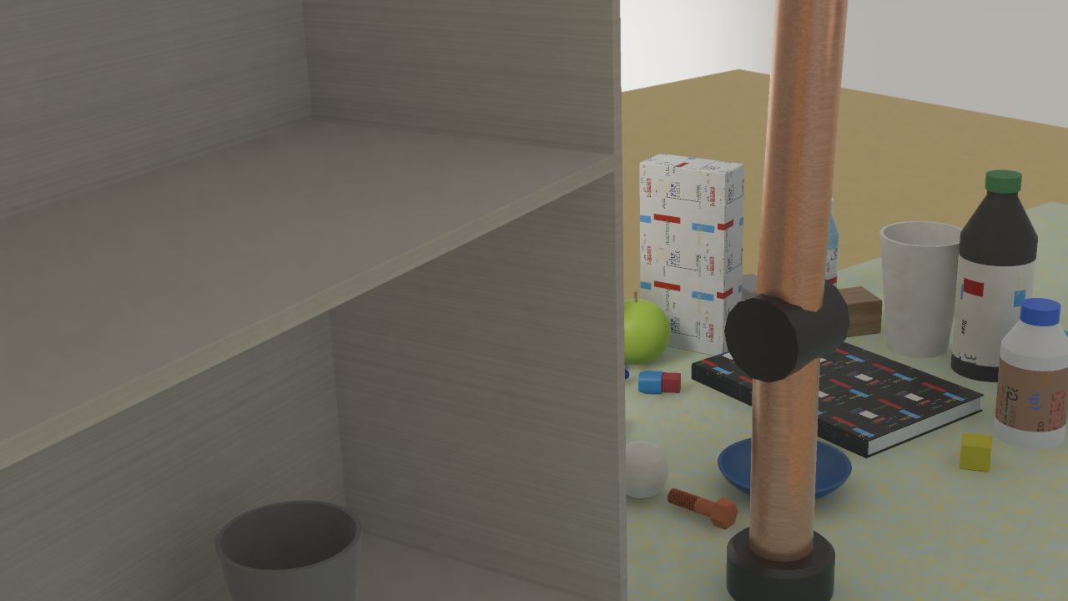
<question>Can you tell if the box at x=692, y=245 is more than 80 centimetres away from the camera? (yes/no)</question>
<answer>Yes.</answer>
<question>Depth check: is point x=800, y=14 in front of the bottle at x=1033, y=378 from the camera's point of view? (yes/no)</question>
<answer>Yes.</answer>
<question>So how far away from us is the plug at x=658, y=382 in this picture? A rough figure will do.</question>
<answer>About 125 centimetres.</answer>
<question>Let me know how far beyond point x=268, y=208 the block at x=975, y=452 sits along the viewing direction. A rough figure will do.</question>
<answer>About 37 centimetres.</answer>
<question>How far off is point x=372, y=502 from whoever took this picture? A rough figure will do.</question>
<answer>About 101 centimetres.</answer>
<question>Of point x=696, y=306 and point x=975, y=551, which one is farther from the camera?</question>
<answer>Point x=696, y=306.</answer>
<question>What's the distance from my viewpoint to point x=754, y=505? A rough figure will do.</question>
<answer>About 92 centimetres.</answer>
